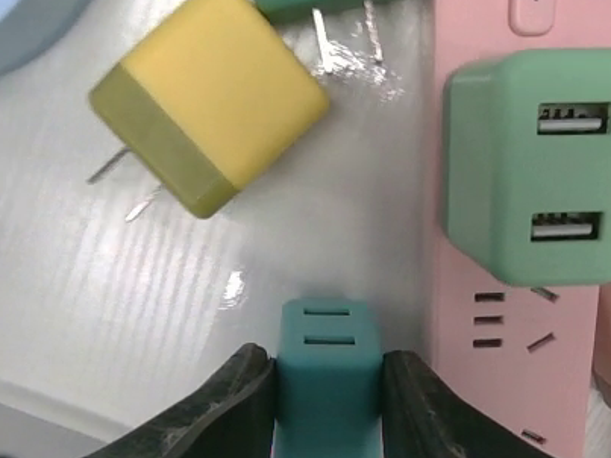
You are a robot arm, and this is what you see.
[request] Where is the yellow plug at (x=213, y=96) relative to the teal plug at (x=543, y=125) in the image, left or right?
[reply] left
[request] So the gripper opens to 1 in. Is the yellow plug at (x=213, y=96) too wide for it? Yes or no?
[reply] yes
